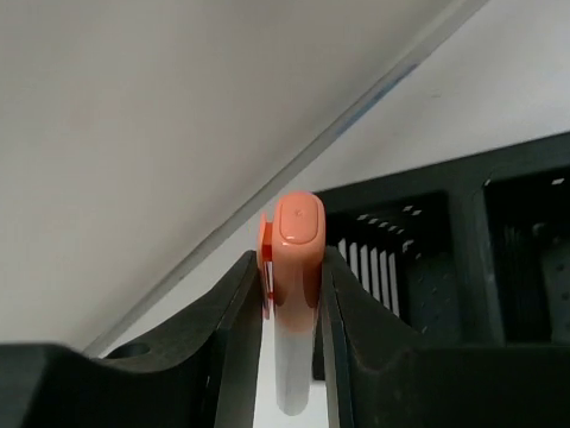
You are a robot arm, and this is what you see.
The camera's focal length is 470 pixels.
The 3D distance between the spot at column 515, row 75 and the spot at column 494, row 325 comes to 22.4 cm.
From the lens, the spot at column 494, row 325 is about 19.9 cm away.
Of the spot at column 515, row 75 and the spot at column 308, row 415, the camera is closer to the spot at column 515, row 75.
